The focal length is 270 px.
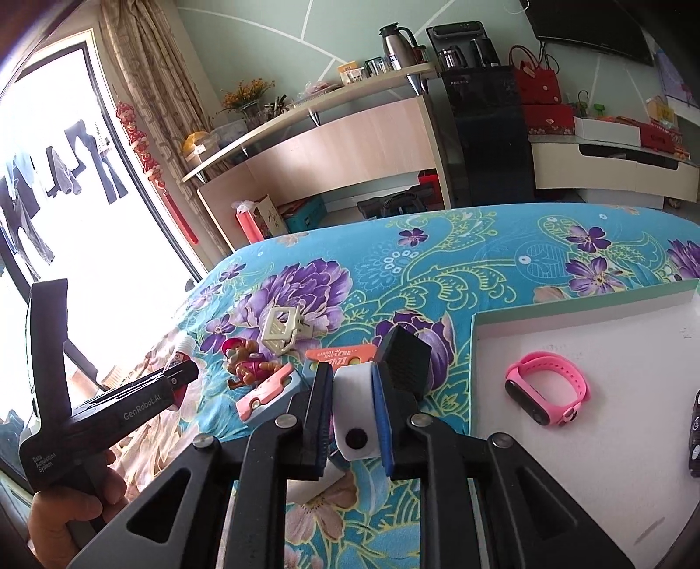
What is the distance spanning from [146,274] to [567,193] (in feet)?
8.218

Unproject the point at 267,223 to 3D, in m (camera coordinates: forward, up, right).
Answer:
(1.416, 0.436, -0.453)

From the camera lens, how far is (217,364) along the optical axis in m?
0.316

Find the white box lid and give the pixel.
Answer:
(568,459)

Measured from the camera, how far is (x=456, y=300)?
0.838 ft

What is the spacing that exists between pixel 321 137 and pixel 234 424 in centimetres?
147.7

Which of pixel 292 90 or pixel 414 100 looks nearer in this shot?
pixel 414 100

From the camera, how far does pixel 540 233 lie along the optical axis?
0.267 m

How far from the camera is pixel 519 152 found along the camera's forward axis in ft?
2.838

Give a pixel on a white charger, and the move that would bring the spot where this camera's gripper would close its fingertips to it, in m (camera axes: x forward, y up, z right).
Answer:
(355, 420), offset (-0.021, -0.015, 0.002)

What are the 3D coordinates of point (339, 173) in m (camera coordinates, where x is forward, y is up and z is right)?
(1.432, 0.737, -0.055)

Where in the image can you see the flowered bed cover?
(437, 272)

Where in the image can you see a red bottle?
[181, 352]

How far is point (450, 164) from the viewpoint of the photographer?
4.223 ft

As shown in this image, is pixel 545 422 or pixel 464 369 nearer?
pixel 545 422

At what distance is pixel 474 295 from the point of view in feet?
0.819

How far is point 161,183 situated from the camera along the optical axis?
3.705 feet

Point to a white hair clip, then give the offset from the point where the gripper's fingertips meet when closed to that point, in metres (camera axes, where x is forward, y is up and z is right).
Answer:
(282, 330), offset (0.159, 0.005, -0.074)

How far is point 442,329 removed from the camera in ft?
0.778

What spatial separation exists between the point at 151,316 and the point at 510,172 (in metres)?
2.190

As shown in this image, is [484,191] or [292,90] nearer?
[484,191]

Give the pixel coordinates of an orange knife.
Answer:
(341, 355)

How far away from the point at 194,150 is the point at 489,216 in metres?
1.490
